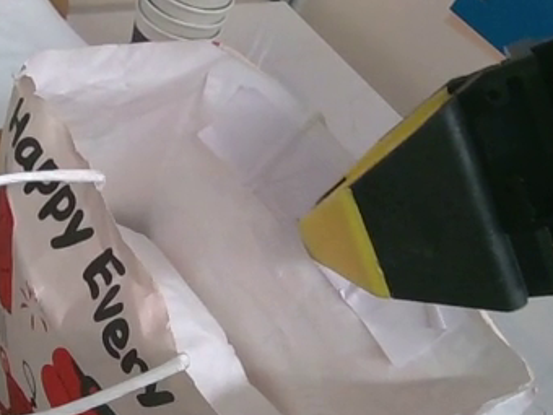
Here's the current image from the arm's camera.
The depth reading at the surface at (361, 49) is 37.9in.
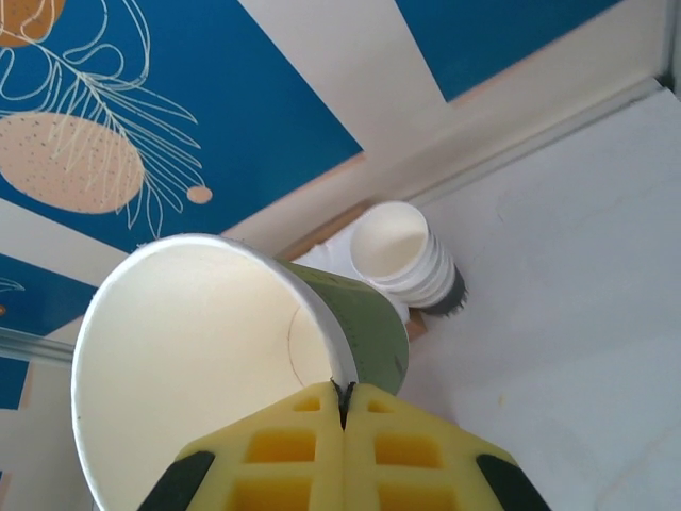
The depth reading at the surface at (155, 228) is 25.4in.
